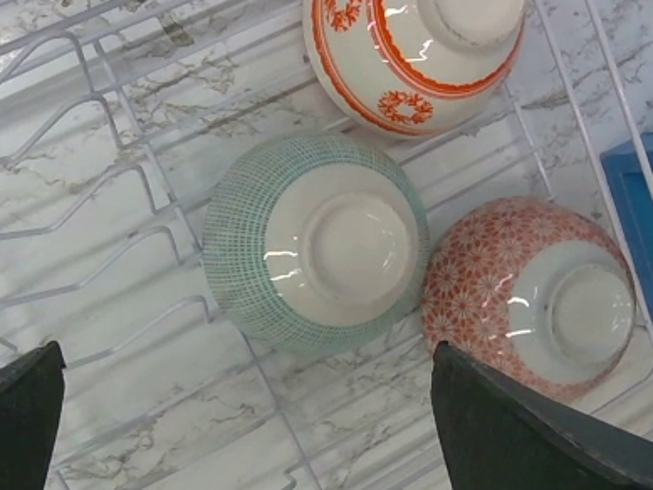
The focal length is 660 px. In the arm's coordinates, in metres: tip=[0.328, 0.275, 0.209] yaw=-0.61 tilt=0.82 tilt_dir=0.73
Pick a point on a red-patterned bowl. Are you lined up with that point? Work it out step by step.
Red-patterned bowl: pixel (527, 281)
Where the gripper would land if lowered straight down: (155, 290)
Offset right in the image ≈ 0.166 m
Offset up in the image ≈ 0.006 m
Image right, in the arm's axes = (cos(yaw), sin(yaw)) = (cos(-0.61), sin(-0.61)) = (0.820, -0.573)
Image up, in the arm's axes = (-sin(yaw), cos(yaw)) = (0.573, 0.820)
Move = offset right × image right + offset up × image up = 0.166 × (0.820, -0.573) + 0.006 × (0.573, 0.820) = (0.140, -0.090) m
New position = tip + move = (0.328, 0.275) + (0.140, -0.090) = (0.468, 0.185) m
Length of the move = √(0.140² + (-0.090)²) = 0.166 m
Lined up (within 0.02 m)? 0.166 ≥ 0.02, so no
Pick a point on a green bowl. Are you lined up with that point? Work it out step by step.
Green bowl: pixel (247, 193)
Where the gripper would land if lowered straight down: (155, 290)
Offset right in the image ≈ 0.035 m
Offset up in the image ≈ 0.046 m
Image right, in the arm's axes = (cos(yaw), sin(yaw)) = (cos(-0.61), sin(-0.61)) = (0.820, -0.573)
Image up, in the arm's axes = (-sin(yaw), cos(yaw)) = (0.573, 0.820)
Move = offset right × image right + offset up × image up = 0.035 × (0.820, -0.573) + 0.046 × (0.573, 0.820) = (0.055, 0.018) m
New position = tip + move = (0.328, 0.275) + (0.055, 0.018) = (0.383, 0.293) m
Length of the move = √(0.055² + 0.018²) = 0.058 m
Lined up (within 0.02 m)? 0.058 ≥ 0.02, so no
